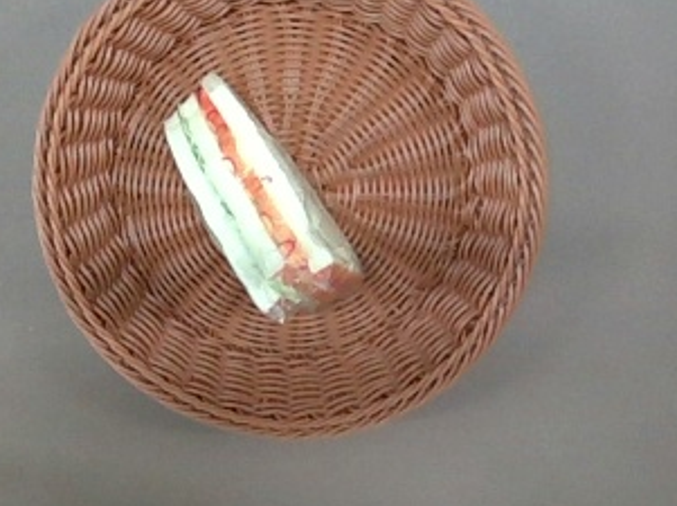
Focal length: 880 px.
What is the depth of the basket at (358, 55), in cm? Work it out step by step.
Physical size ≈ 29.0 cm
Edge pixels: (34, 181), (545, 181)
Apparent size = 545 − 34 = 511 px
Distance = focal length × physical size ÷ apparent size = 880 × 29.0 ÷ 511 = 49.9 cm
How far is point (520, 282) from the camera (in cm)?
51.0
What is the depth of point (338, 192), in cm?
53.7
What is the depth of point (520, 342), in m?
0.58
